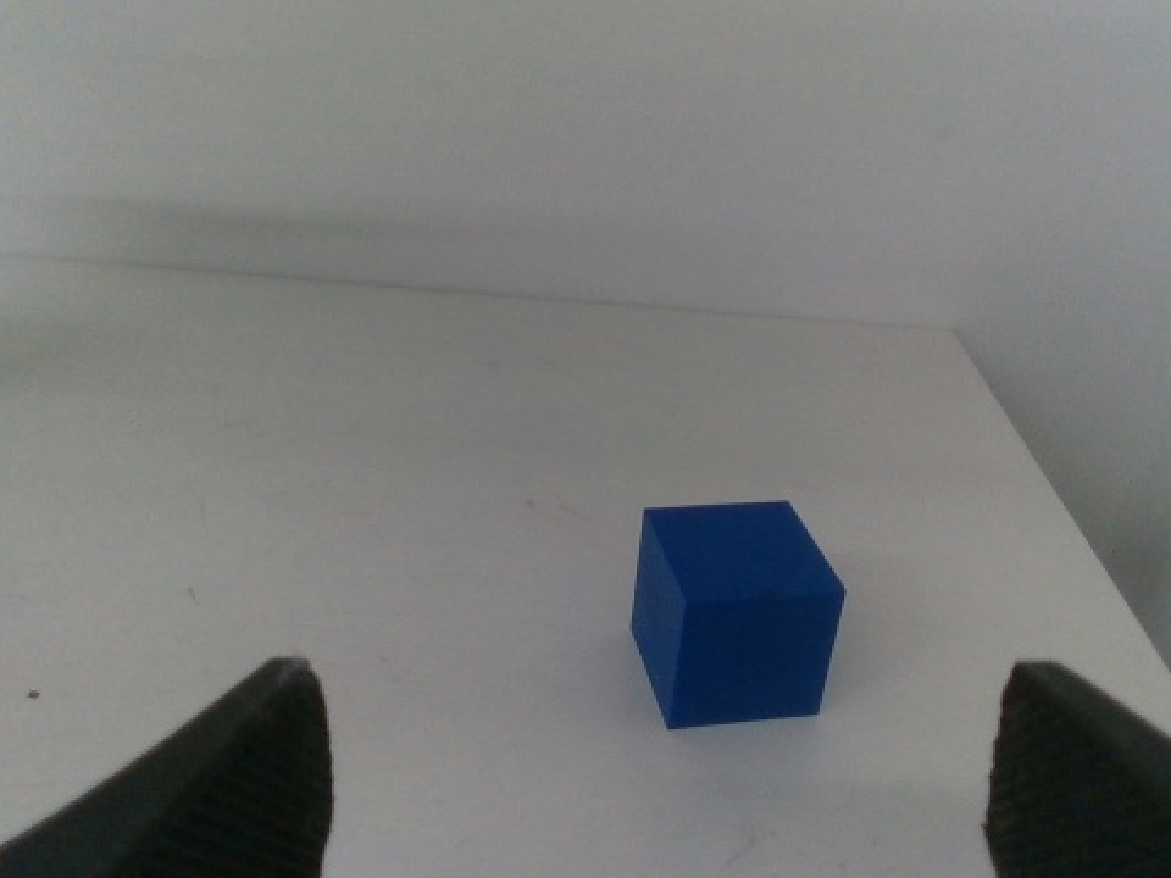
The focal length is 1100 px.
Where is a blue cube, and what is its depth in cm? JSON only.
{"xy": [737, 613], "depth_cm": 32.5}
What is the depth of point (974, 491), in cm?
50.0
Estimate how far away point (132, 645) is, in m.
0.355
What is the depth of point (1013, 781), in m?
0.113
